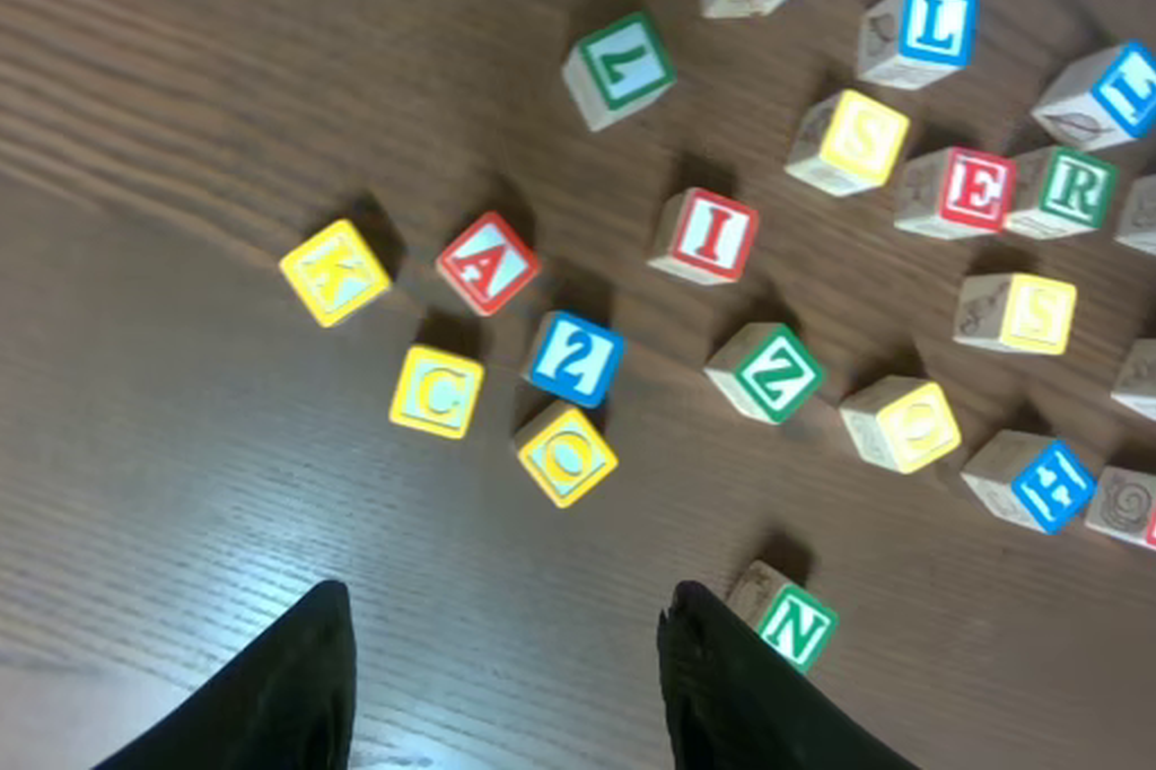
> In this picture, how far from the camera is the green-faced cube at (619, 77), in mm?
279 mm
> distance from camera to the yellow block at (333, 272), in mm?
272 mm
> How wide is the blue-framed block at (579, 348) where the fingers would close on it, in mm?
34 mm
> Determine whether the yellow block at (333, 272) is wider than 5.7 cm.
no
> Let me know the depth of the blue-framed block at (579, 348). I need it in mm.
284 mm
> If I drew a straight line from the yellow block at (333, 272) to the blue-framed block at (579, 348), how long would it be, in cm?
9.7 cm
